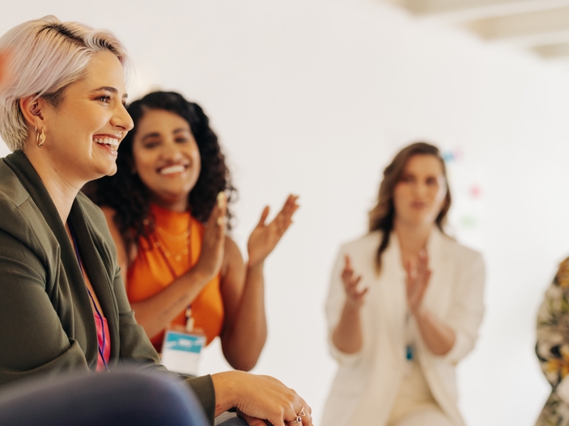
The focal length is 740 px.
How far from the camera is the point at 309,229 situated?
450cm

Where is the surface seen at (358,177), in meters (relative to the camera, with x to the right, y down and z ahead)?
(0.48, -0.23, 4.79)

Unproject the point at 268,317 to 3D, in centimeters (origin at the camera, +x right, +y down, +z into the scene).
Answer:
(-9, 59, 422)

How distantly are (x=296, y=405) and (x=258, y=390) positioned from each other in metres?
0.09

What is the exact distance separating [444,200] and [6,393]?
8.05 ft

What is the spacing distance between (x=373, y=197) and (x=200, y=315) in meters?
2.47

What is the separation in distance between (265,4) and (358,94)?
91 cm

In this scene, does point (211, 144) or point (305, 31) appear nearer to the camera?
point (211, 144)

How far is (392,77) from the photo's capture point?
501cm

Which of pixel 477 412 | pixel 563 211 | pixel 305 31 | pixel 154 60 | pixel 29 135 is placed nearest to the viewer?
pixel 29 135

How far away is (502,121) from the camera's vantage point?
590cm

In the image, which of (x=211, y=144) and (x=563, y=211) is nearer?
(x=211, y=144)

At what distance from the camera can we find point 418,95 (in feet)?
17.0

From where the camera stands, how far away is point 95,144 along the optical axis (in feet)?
5.54

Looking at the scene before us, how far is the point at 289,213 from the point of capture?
261 centimetres

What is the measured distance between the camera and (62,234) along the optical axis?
1508 millimetres

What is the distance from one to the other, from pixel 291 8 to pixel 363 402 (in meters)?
2.45

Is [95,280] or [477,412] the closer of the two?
[95,280]

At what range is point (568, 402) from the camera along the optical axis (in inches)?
113

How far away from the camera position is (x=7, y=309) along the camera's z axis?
1286 mm

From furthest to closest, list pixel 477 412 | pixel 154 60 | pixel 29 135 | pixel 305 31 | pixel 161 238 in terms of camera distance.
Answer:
pixel 477 412, pixel 305 31, pixel 154 60, pixel 161 238, pixel 29 135

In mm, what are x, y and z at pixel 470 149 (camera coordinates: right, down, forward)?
(1407, -477, 5587)

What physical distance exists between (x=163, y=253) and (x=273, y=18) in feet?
6.93
